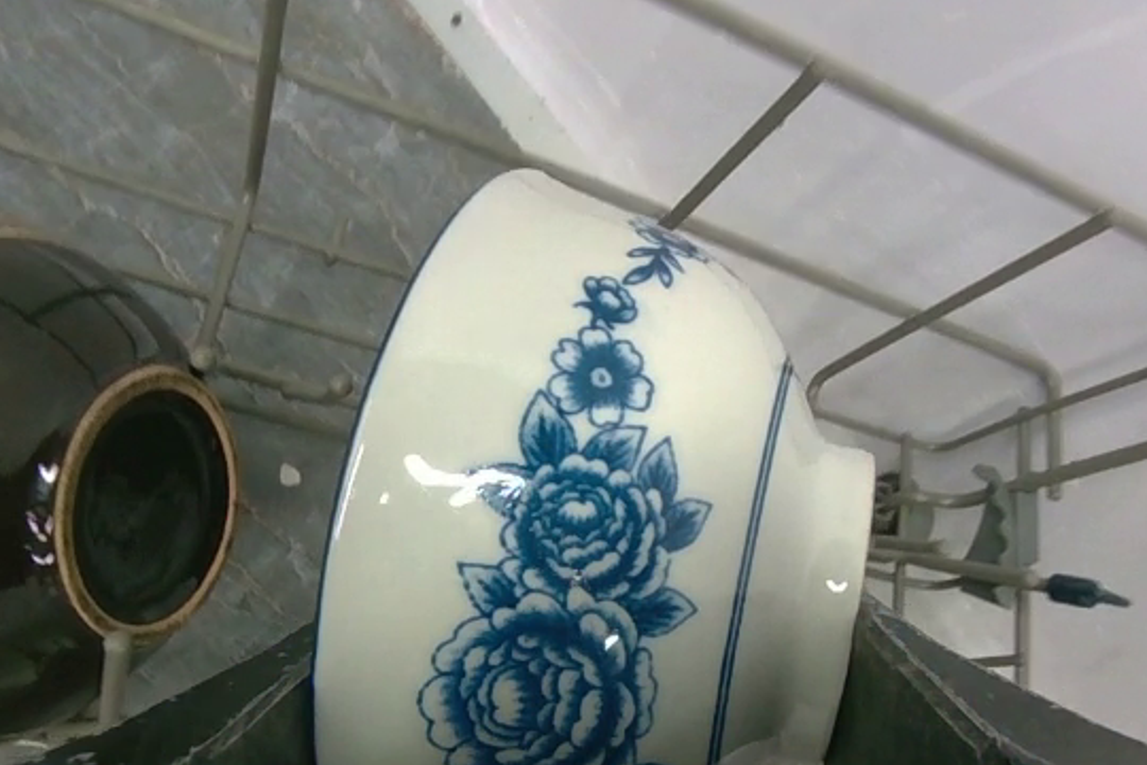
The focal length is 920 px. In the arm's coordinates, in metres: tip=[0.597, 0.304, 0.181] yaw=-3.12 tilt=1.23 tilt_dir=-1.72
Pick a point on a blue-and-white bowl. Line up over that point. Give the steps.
Blue-and-white bowl: at (591, 581)
Going straight down, the gripper lands at: (606, 592)
Gap right in the image ≈ -0.022 m
Gap up in the image ≈ -0.008 m
Image right, in the arm's axes = (cos(yaw), sin(yaw)) = (cos(-3.12), sin(-3.12)) = (-1.000, -0.022)
Image up, in the arm's axes = (-sin(yaw), cos(yaw)) = (0.022, -1.000)
Move = gap right × image right + gap up × image up = -0.022 × (-1.000, -0.022) + (-0.008) × (0.022, -1.000) = (0.022, 0.008) m
Target = tip + move = (0.597, 0.304) + (0.022, 0.008) = (0.619, 0.312) m
Length of the move = √(0.022² + 0.008²) = 0.023 m
Lined up to begin with (within 0.02 m)? 0.023 ≥ 0.02, so no
